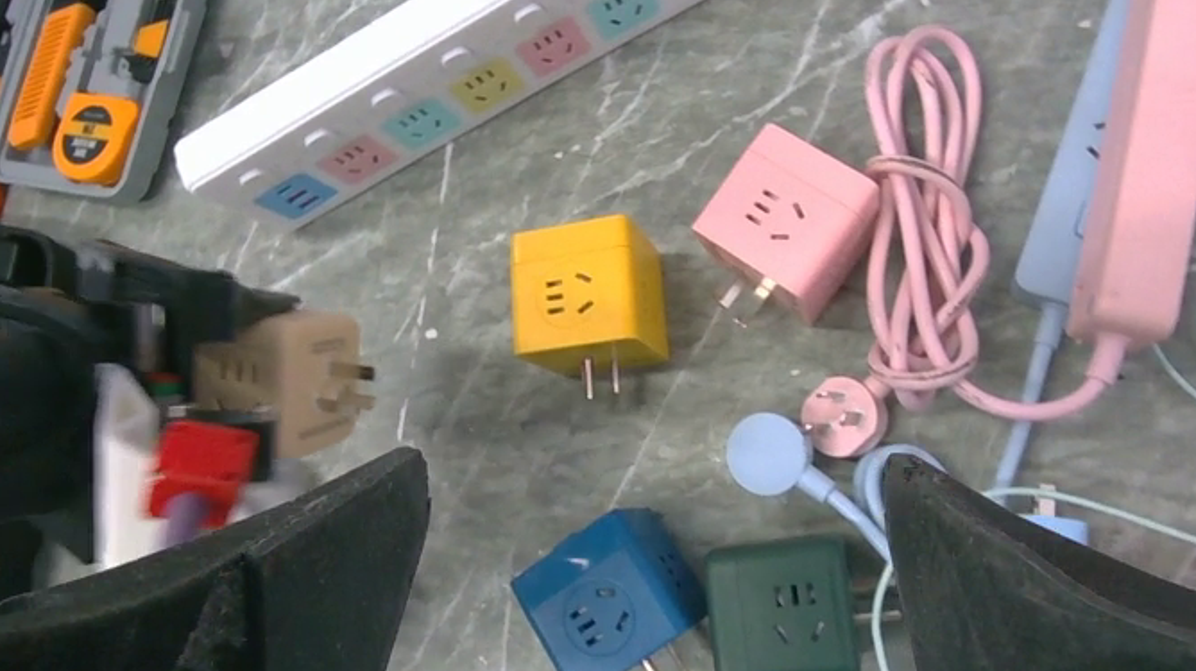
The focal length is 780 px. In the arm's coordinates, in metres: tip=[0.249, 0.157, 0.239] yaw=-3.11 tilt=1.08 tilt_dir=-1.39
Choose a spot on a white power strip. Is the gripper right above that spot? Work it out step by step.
White power strip: pixel (543, 4)
Where the gripper would land: (796, 496)
Error right in the image ≈ -0.111 m
Error up in the image ≈ 0.236 m
Image right, in the arm's axes = (cos(yaw), sin(yaw)) = (cos(-3.11), sin(-3.11)) = (-1.000, -0.032)
Image up, in the arm's axes = (-sin(yaw), cos(yaw)) = (0.032, -1.000)
Move = error right × image right + error up × image up = -0.111 × (-1.000, -0.032) + 0.236 × (0.032, -1.000) = (0.119, -0.232) m
Goal = tip + move = (0.249, 0.157) + (0.119, -0.232) = (0.368, -0.075) m
Length of the move = √(0.119² + (-0.232)²) = 0.261 m
Lined up (within 0.02 m)? 0.261 ≥ 0.02, so no
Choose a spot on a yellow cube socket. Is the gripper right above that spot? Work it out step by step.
Yellow cube socket: pixel (586, 265)
Where the gripper would land: (796, 496)
Error right in the image ≈ -0.087 m
Error up in the image ≈ 0.103 m
Image right, in the arm's axes = (cos(yaw), sin(yaw)) = (cos(-3.11), sin(-3.11)) = (-1.000, -0.032)
Image up, in the arm's axes = (-sin(yaw), cos(yaw)) = (0.032, -1.000)
Move = error right × image right + error up × image up = -0.087 × (-1.000, -0.032) + 0.103 × (0.032, -1.000) = (0.090, -0.100) m
Goal = tip + move = (0.249, 0.157) + (0.090, -0.100) = (0.339, 0.057) m
Length of the move = √(0.090² + (-0.100)²) = 0.135 m
Lined up (within 0.02 m)? 0.135 ≥ 0.02, so no
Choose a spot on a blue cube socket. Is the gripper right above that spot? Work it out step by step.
Blue cube socket: pixel (607, 594)
Where the gripper would land: (796, 496)
Error right in the image ≈ -0.075 m
Error up in the image ≈ -0.040 m
Image right, in the arm's axes = (cos(yaw), sin(yaw)) = (cos(-3.11), sin(-3.11)) = (-1.000, -0.032)
Image up, in the arm's axes = (-sin(yaw), cos(yaw)) = (0.032, -1.000)
Move = error right × image right + error up × image up = -0.075 × (-1.000, -0.032) + (-0.040) × (0.032, -1.000) = (0.074, 0.042) m
Goal = tip + move = (0.249, 0.157) + (0.074, 0.042) = (0.323, 0.199) m
Length of the move = √(0.074² + 0.042²) = 0.085 m
Lined up (within 0.02 m)? 0.085 ≥ 0.02, so no
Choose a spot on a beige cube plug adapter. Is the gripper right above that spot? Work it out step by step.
Beige cube plug adapter: pixel (290, 367)
Where the gripper would land: (796, 496)
Error right in the image ≈ -0.182 m
Error up in the image ≈ 0.049 m
Image right, in the arm's axes = (cos(yaw), sin(yaw)) = (cos(-3.11), sin(-3.11)) = (-1.000, -0.032)
Image up, in the arm's axes = (-sin(yaw), cos(yaw)) = (0.032, -1.000)
Move = error right × image right + error up × image up = -0.182 × (-1.000, -0.032) + 0.049 × (0.032, -1.000) = (0.184, -0.043) m
Goal = tip + move = (0.249, 0.157) + (0.184, -0.043) = (0.433, 0.114) m
Length of the move = √(0.184² + (-0.043)²) = 0.189 m
Lined up (within 0.02 m)? 0.189 ≥ 0.02, so no
